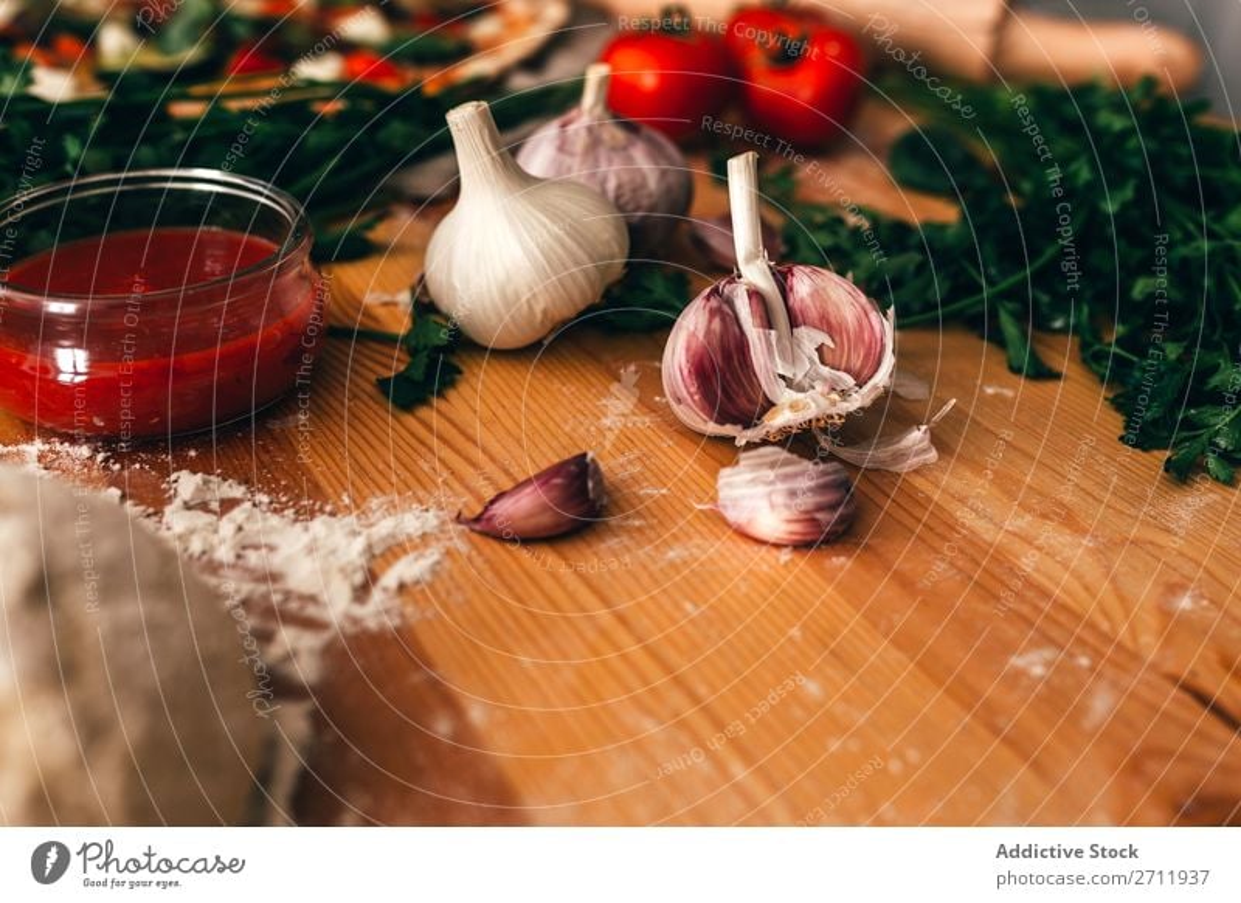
(1) the single garlic clove seen at 715,362, width
No need to be exact.
Solution: 2 cm
(2) what length is the garlic stem seen at 757,255
1: 12 cm
2: 3 cm
3: 6 cm
Solution: 3: 6 cm
(3) Which is at a greater distance from the camera, the red tomato seen at 667,78 or the single garlic clove seen at 715,362?
1: the red tomato
2: the single garlic clove
Solution: 1: the red tomato
(4) What is the maximum extent of the single garlic clove seen at 715,362?
1: 1 cm
2: 2 cm
3: 7 cm
4: 4 cm
Solution: 4: 4 cm
